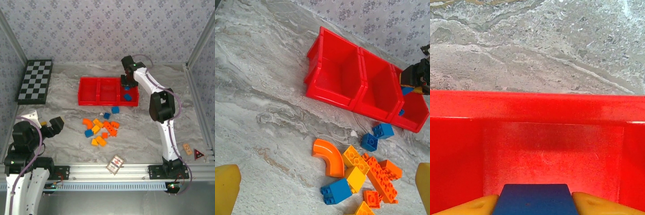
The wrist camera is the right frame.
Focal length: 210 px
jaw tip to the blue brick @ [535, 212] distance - 20 mm.
